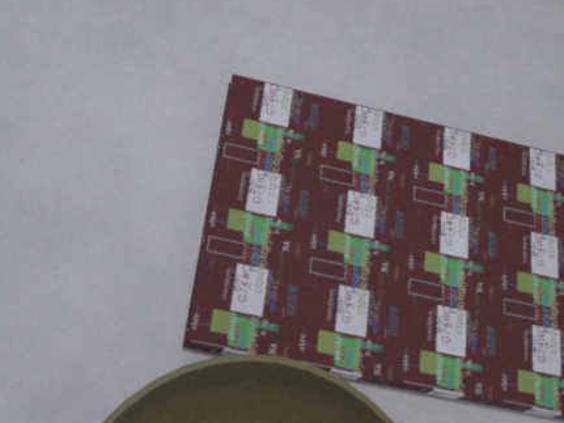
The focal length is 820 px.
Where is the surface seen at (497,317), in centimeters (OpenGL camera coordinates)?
(12.0, -5.9, -46.2)

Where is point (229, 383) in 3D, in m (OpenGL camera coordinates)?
(-0.024, -0.078, -0.374)

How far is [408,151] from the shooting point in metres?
0.488

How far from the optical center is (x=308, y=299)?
437 mm

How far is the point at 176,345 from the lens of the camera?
0.421 metres

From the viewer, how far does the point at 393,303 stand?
1.471 feet

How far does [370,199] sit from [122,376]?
0.168 meters

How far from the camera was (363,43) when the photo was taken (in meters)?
0.523

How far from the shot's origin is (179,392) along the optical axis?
1.198 feet

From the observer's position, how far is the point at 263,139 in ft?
1.527

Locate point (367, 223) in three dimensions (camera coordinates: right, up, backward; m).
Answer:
(0.048, -0.007, -0.463)

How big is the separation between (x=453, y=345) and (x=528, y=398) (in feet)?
0.159

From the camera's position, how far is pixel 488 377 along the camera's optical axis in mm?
447

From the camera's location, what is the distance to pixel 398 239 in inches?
18.26
